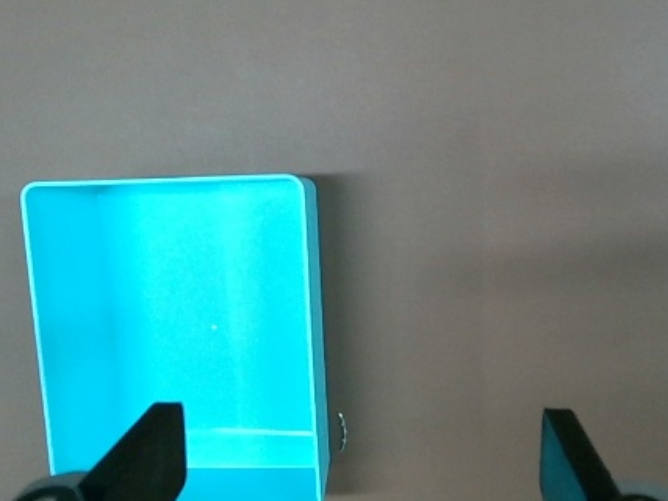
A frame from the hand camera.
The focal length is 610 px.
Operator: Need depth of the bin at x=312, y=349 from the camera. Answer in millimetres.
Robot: The bin at x=312, y=349 lies at roughly 551 mm from the camera.
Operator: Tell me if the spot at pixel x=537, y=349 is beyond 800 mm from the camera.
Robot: No
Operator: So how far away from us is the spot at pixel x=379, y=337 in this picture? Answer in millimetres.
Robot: From where the picture was taken, the spot at pixel x=379, y=337 is about 618 mm away.
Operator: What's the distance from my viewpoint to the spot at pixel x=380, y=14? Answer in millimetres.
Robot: The distance from the camera to the spot at pixel x=380, y=14 is 562 mm.
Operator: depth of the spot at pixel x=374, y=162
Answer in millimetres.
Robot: The spot at pixel x=374, y=162 is at a depth of 588 mm.
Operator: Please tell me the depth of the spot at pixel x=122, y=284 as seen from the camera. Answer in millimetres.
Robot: From the lens, the spot at pixel x=122, y=284 is about 647 mm away.
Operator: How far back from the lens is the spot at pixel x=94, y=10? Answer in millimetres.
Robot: The distance between the camera and the spot at pixel x=94, y=10 comes out to 603 mm.
